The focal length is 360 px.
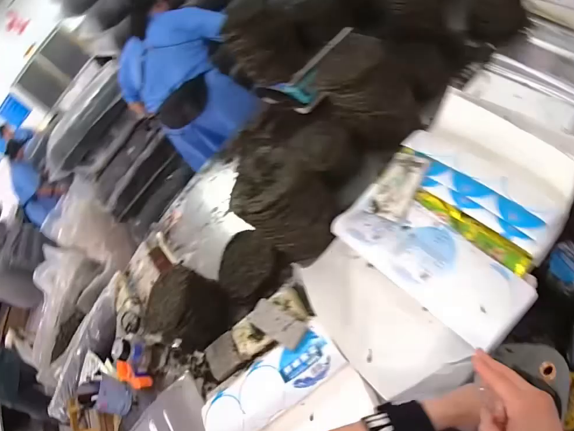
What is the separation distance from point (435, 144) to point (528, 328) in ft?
2.761

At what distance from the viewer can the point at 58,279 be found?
147.0 centimetres

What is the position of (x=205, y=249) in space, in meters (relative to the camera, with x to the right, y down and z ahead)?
(-0.295, 0.116, 1.258)

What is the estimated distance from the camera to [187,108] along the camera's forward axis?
1.372 meters

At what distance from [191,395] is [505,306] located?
2.846 feet

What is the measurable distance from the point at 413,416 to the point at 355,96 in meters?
0.746

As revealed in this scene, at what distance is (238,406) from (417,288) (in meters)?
0.513

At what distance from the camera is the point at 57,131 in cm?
189.8

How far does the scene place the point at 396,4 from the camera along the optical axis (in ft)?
3.332

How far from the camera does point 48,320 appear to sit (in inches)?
56.62

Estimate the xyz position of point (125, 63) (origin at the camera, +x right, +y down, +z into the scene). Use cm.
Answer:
(-77.6, -73.2, 146.4)

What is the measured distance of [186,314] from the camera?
0.907m

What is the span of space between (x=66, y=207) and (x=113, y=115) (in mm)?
737

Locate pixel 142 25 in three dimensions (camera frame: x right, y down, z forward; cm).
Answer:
(-69.2, -89.5, 139.8)

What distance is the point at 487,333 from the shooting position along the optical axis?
567 mm

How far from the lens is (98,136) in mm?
1845

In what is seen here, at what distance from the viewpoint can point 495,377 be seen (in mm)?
270

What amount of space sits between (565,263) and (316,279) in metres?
0.783
